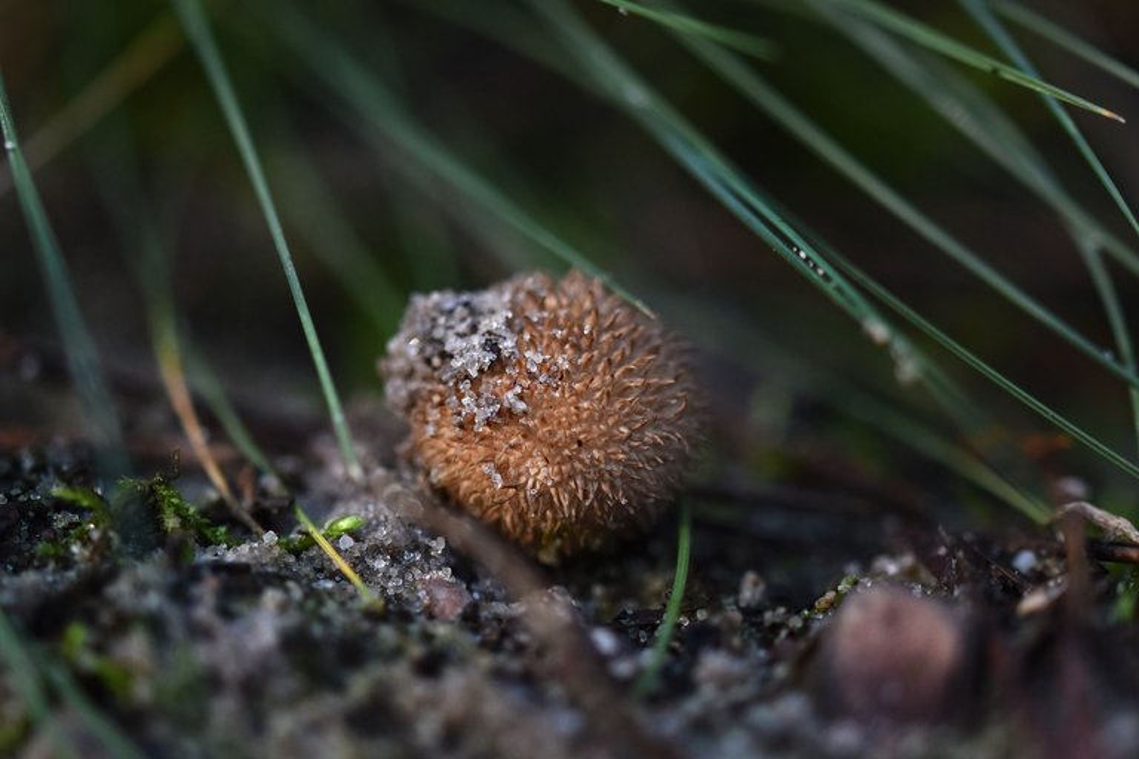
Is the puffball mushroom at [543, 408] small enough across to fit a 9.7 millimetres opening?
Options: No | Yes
No
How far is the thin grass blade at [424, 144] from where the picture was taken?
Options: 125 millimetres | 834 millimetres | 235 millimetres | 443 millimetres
125 millimetres
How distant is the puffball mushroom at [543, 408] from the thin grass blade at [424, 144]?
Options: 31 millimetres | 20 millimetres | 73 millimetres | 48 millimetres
31 millimetres
